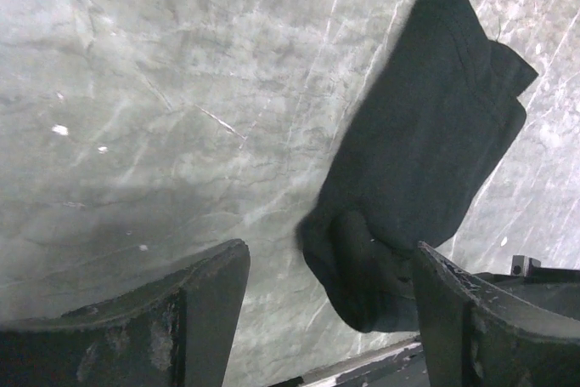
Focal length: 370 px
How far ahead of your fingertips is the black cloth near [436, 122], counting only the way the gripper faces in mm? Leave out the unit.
80
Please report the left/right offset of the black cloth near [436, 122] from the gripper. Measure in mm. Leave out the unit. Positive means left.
-57
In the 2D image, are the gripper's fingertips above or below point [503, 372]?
above
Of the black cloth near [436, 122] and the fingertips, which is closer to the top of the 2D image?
the black cloth near [436, 122]
